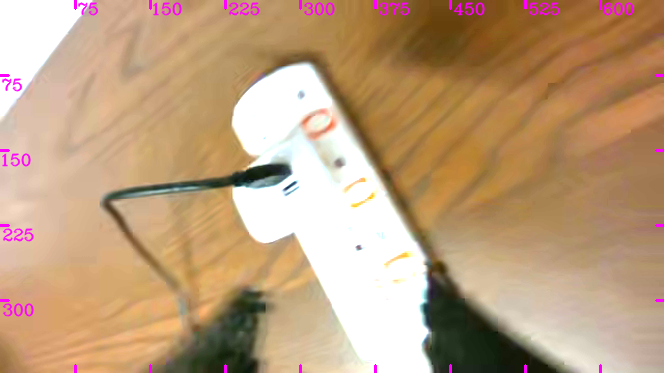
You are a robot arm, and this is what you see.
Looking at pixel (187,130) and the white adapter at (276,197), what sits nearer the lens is the white adapter at (276,197).
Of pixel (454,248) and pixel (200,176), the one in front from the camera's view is pixel (454,248).
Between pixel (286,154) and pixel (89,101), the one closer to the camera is pixel (286,154).
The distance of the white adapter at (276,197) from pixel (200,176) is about 12.8 centimeters.
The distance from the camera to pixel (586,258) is 19.1 centimeters.
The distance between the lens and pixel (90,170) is 35.8 centimeters.
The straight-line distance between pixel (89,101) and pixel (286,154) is 28.3 centimeters.
